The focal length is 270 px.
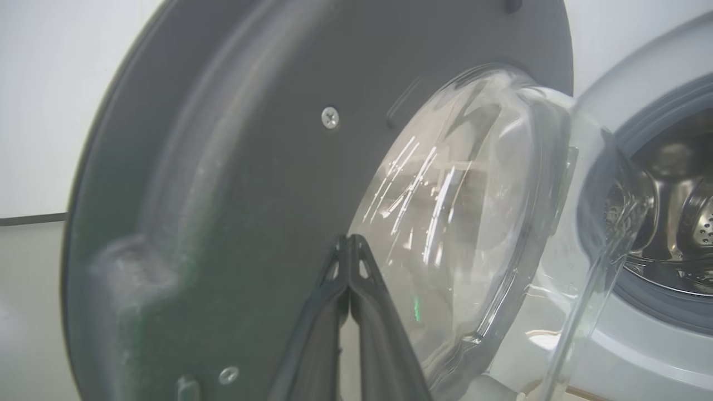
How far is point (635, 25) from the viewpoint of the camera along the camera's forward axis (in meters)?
0.269

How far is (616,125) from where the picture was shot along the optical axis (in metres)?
0.317

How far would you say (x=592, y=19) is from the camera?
29.0 centimetres

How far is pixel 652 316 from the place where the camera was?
14.27 inches

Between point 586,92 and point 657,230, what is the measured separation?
219 mm

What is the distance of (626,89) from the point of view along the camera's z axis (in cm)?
30.1

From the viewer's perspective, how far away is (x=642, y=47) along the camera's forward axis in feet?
0.906

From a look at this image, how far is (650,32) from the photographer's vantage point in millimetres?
264

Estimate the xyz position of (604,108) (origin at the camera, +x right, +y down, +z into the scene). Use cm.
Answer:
(30.2, -10.5, 31.9)

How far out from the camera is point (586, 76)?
311 millimetres

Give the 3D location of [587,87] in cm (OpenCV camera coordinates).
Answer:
(27.8, -12.9, 31.7)

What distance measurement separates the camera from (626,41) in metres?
0.279

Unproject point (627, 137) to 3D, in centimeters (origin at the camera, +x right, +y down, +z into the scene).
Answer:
(32.7, -6.8, 31.4)
